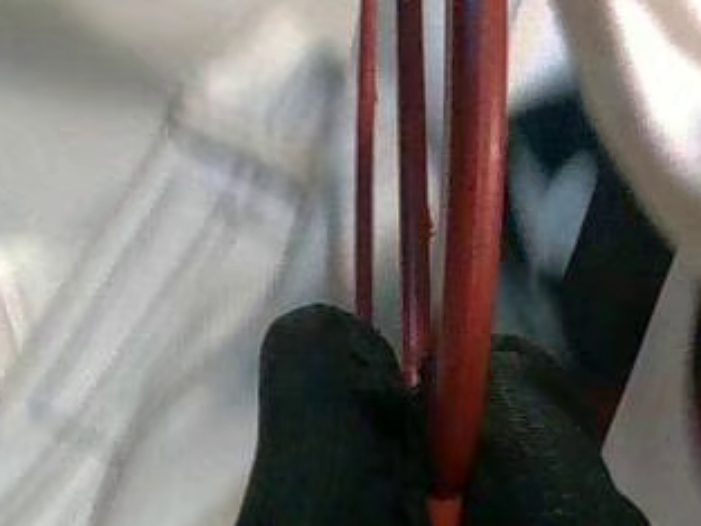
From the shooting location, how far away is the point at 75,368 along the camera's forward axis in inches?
10.92

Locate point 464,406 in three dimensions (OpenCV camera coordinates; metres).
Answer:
(0.009, 0.011, 0.069)

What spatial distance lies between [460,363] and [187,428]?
163mm

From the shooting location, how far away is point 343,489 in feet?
0.209

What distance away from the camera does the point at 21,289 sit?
28.8cm

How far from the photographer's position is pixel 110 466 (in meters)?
0.262

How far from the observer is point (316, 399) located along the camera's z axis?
7.3 centimetres

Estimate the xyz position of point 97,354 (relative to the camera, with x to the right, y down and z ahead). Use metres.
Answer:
(-0.078, 0.029, 0.283)

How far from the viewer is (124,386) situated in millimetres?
282

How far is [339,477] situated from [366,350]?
1.9cm

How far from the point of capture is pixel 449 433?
69mm

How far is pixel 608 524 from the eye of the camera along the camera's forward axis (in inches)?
2.50

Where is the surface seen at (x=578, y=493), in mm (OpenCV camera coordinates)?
(17, 17, 65)

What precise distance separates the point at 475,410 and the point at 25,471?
0.208m

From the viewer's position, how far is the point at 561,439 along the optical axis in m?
0.070
